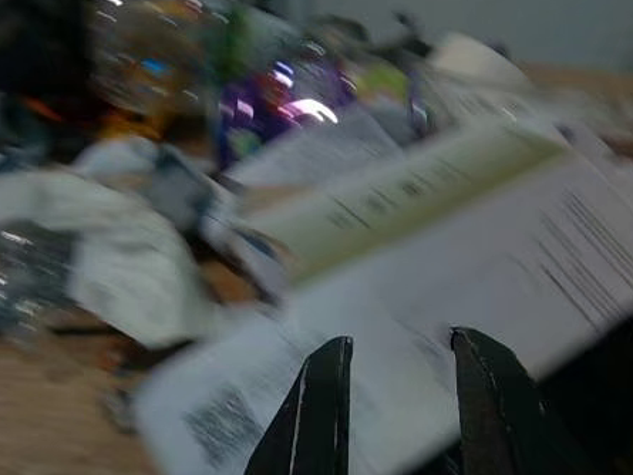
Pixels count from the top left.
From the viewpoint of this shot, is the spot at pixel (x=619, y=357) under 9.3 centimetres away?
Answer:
No
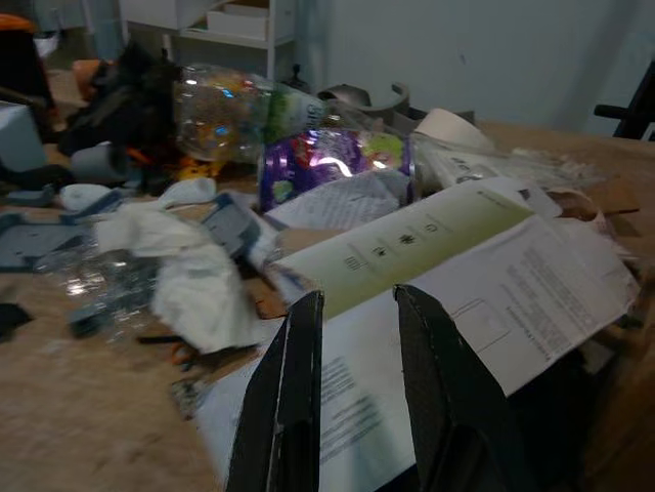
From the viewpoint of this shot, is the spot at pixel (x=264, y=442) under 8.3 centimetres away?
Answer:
Yes
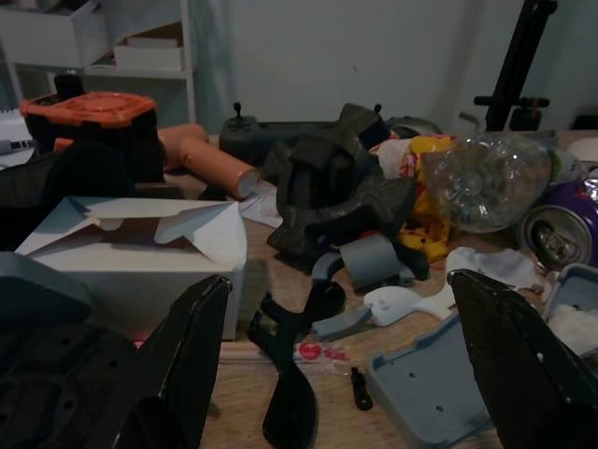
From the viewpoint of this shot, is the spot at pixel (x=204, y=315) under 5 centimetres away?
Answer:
No
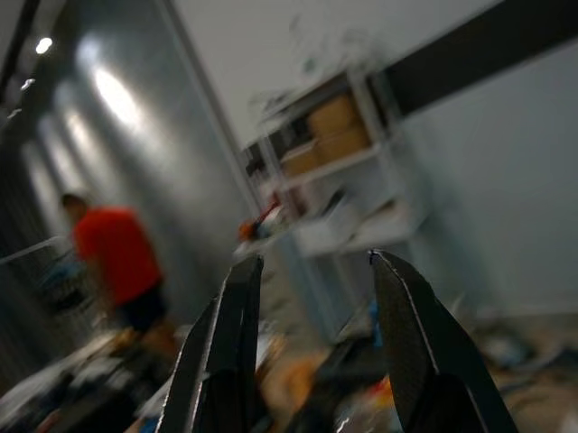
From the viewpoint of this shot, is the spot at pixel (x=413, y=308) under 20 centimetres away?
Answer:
Yes
